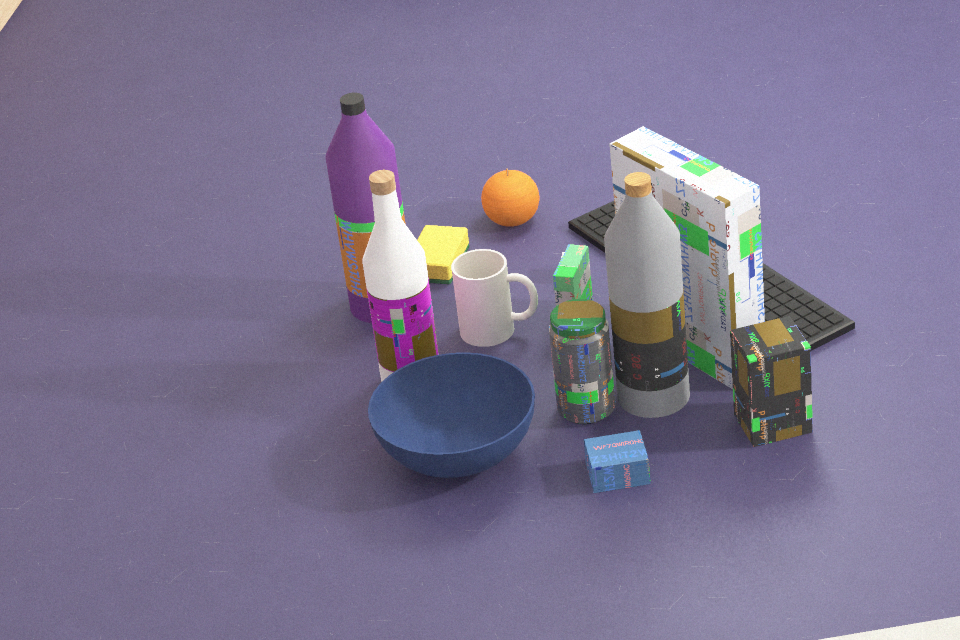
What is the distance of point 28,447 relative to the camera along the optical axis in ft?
9.398

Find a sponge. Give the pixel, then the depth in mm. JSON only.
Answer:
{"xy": [442, 250], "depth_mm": 3077}

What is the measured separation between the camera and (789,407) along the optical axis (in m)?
2.698

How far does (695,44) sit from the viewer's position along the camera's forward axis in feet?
11.595

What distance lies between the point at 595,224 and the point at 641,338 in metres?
0.427

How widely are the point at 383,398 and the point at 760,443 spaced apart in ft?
1.484

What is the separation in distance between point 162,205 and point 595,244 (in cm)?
64.7

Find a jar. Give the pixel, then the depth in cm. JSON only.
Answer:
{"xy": [582, 361], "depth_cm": 272.6}

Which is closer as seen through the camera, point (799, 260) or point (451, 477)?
point (451, 477)

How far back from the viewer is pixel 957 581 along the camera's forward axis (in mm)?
2494

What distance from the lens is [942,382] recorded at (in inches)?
109.55

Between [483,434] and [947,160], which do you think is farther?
[947,160]

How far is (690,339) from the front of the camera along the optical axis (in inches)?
111.80

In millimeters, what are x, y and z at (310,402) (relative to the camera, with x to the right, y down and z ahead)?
(-211, 103, 2881)

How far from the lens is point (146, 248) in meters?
3.216

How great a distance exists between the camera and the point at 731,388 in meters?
2.814

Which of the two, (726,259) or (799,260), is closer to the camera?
(726,259)

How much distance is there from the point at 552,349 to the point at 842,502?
0.388m

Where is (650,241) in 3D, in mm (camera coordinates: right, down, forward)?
(195, -90, 2650)
